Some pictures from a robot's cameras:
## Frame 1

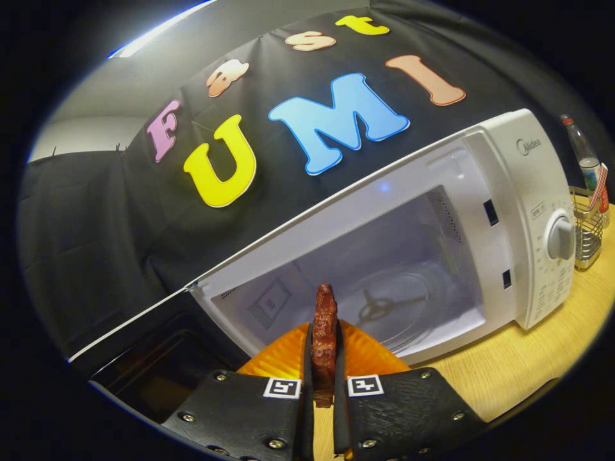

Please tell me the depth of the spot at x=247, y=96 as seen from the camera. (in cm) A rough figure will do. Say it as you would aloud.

Fifty-nine centimetres.

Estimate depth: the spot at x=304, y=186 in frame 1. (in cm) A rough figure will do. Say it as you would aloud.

Fifty-seven centimetres.

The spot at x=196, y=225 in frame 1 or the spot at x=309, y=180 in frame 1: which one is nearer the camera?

The spot at x=309, y=180 in frame 1.

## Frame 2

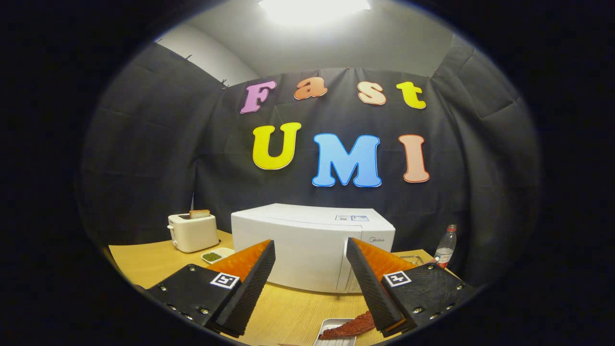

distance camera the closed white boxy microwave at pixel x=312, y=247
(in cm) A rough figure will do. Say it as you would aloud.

Thirty centimetres.

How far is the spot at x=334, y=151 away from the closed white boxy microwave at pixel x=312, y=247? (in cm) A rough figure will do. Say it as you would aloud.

Fifty-eight centimetres.

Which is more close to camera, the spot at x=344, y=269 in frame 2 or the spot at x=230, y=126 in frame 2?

The spot at x=344, y=269 in frame 2.

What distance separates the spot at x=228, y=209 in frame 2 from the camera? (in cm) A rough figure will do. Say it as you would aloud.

Eighty-four centimetres.

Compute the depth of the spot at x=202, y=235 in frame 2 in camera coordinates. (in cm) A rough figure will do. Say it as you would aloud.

Forty-nine centimetres.

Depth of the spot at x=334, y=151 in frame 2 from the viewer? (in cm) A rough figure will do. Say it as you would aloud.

Seventy-seven centimetres.

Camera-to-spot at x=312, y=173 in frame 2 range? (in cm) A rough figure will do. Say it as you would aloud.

Seventy-eight centimetres.

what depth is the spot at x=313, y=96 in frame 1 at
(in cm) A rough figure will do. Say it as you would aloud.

Fifty-two centimetres.

